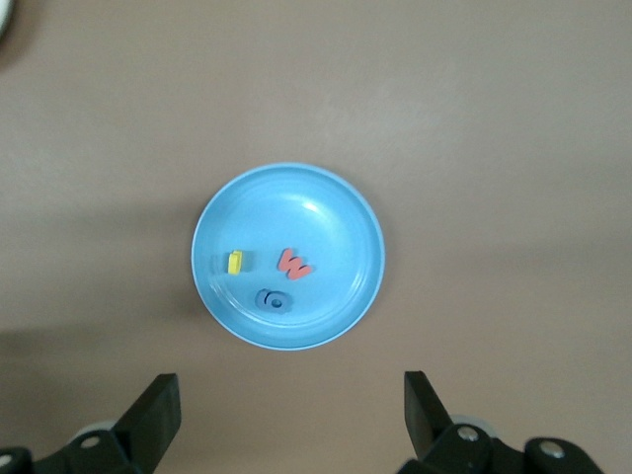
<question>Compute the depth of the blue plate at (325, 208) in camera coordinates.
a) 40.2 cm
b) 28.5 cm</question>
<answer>a</answer>
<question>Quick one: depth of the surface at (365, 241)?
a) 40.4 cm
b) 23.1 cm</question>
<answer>a</answer>
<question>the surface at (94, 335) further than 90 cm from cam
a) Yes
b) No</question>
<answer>b</answer>
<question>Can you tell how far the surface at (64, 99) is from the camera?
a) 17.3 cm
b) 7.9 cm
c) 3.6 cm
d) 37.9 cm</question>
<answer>d</answer>
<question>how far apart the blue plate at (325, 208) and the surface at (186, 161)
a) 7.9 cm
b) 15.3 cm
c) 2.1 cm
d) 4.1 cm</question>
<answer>b</answer>
